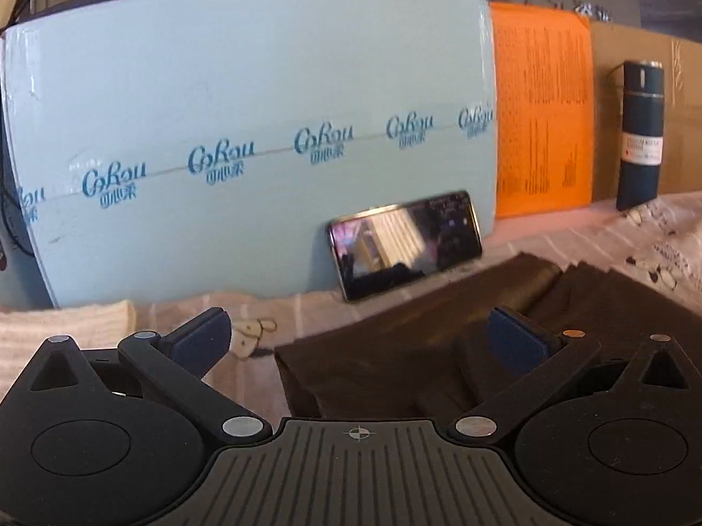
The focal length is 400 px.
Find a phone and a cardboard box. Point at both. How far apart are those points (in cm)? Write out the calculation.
Phone: pixel (408, 240), depth ≈ 36.2 cm
Cardboard box: pixel (690, 114), depth ≈ 50.3 cm
Difference across the image ≈ 57.2 cm
Depth difference = 50.3 − 36.2 = 14.1 cm
Distance = √(difference across the image² + depth difference²) = √(57.2² + 14.1²) = 58.9 cm
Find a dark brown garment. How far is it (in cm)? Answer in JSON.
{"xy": [413, 352], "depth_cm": 22.2}
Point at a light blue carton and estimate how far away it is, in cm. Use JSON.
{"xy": [253, 124], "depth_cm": 29.2}
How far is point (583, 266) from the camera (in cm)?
28.7
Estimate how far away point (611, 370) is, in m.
0.076
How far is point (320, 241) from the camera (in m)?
0.342
